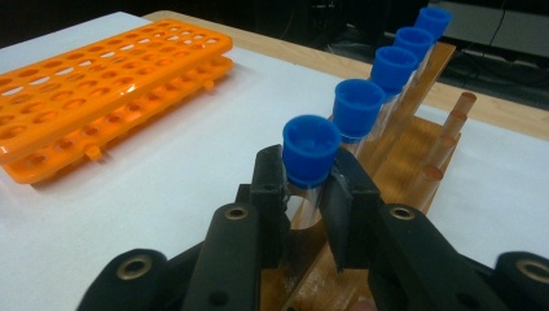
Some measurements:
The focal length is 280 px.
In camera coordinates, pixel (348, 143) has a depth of 9 centimetres.
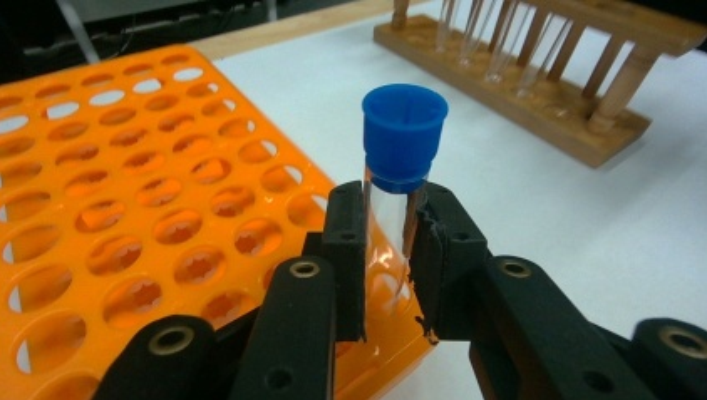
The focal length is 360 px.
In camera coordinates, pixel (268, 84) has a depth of 31 centimetres.
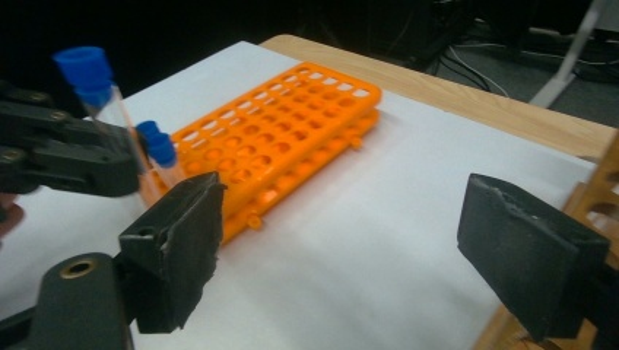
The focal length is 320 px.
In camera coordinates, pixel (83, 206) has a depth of 33 centimetres.
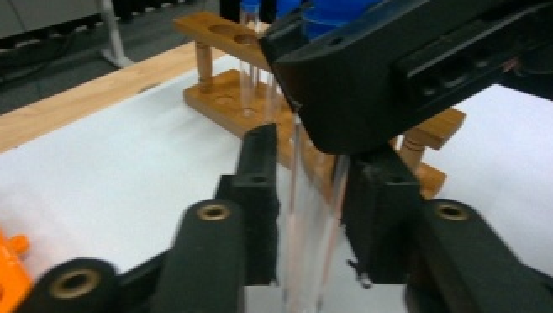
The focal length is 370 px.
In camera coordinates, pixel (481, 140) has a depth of 33 centimetres.
